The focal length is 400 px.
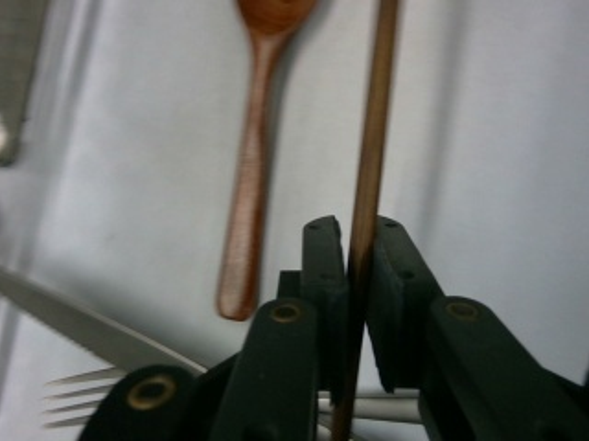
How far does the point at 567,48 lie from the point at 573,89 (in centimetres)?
1.6

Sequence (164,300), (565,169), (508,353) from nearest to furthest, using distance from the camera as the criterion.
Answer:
(508,353) → (565,169) → (164,300)

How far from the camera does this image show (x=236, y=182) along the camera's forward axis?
0.550 feet

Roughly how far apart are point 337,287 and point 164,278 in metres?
0.122

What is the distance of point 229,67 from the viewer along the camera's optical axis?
0.577ft

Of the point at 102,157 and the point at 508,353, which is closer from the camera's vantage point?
the point at 508,353

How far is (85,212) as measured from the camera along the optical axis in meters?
0.186

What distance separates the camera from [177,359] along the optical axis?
17.0 centimetres

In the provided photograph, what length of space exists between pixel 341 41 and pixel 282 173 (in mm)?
61

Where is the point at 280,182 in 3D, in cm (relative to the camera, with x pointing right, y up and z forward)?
(-0.6, 1.6, 17.0)

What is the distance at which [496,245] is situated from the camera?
15.3 centimetres

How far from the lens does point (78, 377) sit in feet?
0.602

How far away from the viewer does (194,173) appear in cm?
17.7

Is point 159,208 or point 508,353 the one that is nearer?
point 508,353

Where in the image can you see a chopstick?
(374, 129)

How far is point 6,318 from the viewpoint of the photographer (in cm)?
19.2

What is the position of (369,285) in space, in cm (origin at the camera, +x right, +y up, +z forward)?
(1.7, -1.5, 9.1)

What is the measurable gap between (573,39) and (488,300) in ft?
0.354
